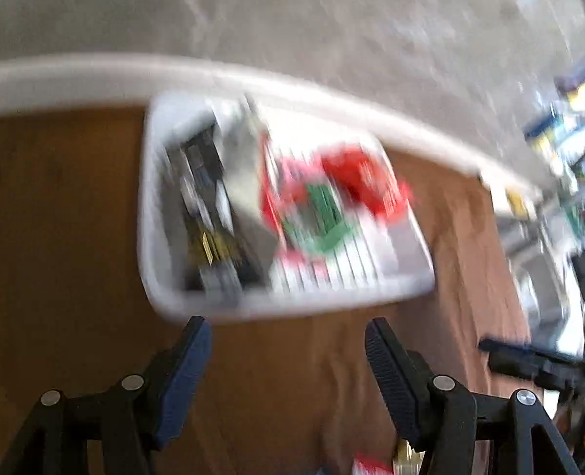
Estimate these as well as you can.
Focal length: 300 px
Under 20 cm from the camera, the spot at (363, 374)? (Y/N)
N
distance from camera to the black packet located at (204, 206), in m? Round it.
Approximately 0.19 m
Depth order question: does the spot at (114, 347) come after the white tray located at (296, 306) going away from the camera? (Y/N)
N
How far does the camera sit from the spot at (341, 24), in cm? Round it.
Approximately 22 cm
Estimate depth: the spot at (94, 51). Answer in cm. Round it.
Approximately 17 cm
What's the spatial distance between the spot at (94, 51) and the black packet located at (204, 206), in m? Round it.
Approximately 0.17 m
